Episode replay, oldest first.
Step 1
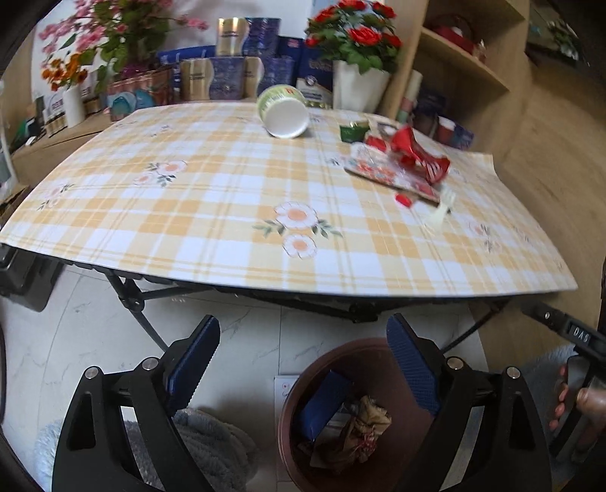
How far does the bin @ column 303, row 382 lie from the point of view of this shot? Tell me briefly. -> Roughly 25.4 centimetres.
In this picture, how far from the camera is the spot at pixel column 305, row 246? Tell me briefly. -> 18.9 centimetres or so.
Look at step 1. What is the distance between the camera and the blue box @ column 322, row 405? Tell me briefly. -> Looks like 29.1 centimetres.
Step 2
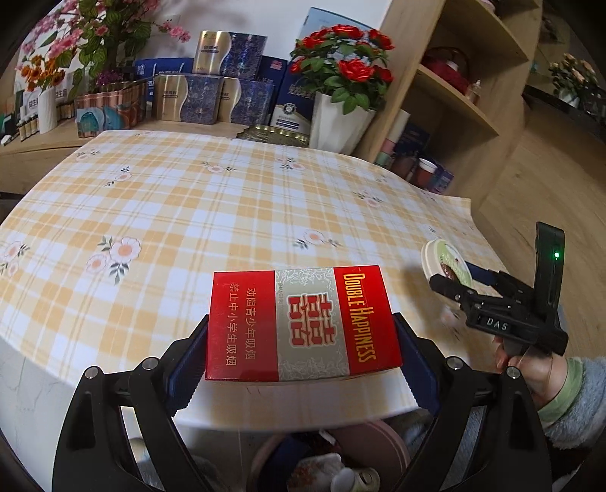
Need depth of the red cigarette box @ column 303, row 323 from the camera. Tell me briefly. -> Roughly 9.9 centimetres from the viewpoint.
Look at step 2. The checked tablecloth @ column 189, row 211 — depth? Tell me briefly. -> Approximately 28.0 centimetres.
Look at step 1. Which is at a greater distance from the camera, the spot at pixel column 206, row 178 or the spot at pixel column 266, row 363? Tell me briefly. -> The spot at pixel column 266, row 363.
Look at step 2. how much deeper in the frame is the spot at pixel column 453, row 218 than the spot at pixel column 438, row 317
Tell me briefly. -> Estimated 34.3 centimetres.
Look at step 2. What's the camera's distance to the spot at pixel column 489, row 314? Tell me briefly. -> Around 14.3 centimetres.
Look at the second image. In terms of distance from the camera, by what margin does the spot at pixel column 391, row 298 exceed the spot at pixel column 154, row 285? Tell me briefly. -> By about 8.8 centimetres.
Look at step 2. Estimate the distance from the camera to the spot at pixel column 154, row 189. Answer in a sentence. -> I'd say 28.9 centimetres.
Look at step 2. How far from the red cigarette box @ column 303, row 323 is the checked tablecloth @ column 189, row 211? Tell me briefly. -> Just about 24.8 centimetres.
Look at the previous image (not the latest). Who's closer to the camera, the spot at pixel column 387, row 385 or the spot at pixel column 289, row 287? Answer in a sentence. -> It looks like the spot at pixel column 289, row 287 is nearer.
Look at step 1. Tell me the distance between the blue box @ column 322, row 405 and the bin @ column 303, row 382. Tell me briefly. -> Close to 8.3 centimetres.
